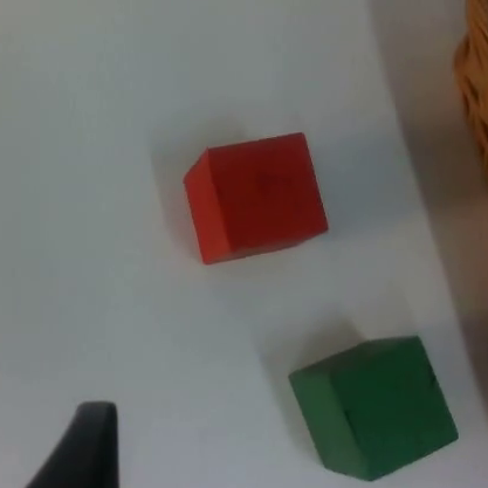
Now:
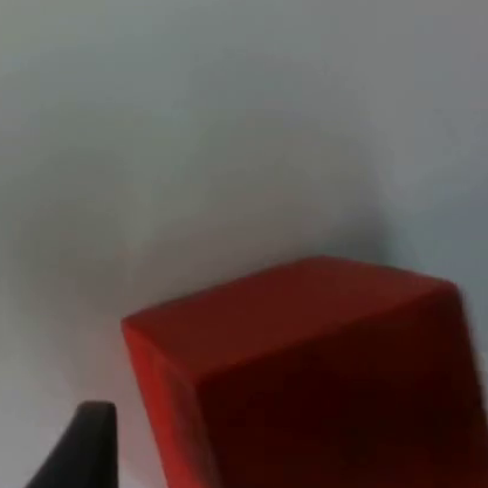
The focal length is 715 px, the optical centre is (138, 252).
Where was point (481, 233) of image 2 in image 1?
[351, 166]
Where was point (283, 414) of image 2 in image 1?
[238, 169]
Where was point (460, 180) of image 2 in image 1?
[340, 142]
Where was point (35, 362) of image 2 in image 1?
[147, 194]
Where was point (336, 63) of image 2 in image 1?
[280, 89]
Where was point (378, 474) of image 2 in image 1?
[274, 196]
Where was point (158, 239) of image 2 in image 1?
[200, 151]
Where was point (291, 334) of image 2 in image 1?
[244, 148]
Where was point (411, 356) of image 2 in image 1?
[287, 157]
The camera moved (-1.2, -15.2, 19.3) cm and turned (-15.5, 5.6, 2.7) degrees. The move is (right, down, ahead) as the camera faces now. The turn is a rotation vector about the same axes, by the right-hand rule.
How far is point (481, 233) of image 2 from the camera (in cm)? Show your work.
Same point in image 1: (351, 166)
Lens distortion: small
Corrected for the turn = (351, 166) rotated by (15.5, -5.6, -2.7) degrees = (280, -46)
Parallax in y = -46 − 233 = -279 px
Pixels from centre = -46 − 252 = -298 px
Depth = (focal length × move down − pixels from centre × move ahead) ÷ parallax = (715 × (-15.2) − (-298) × 19.3) ÷ (-279) = (-10868 − (-5751.4)) ÷ (-279) = -5116.6 ÷ (-279) = 18.3 cm
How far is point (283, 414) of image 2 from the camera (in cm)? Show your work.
Same point in image 1: (238, 169)
Lens distortion: small
Corrected for the turn = (238, 169) rotated by (15.5, -5.6, -2.7) degrees = (163, -40)
Parallax in y = -40 − 414 = -454 px
Pixels from centre = -40 − 252 = -292 px
Depth = (focal length × move down − pixels from centre × move ahead) ÷ parallax = (715 × (-15.2) − (-292) × 19.3) ÷ (-454) = (-10868 − (-5635.6)) ÷ (-454) = -5232.4 ÷ (-454) = 11.5 cm
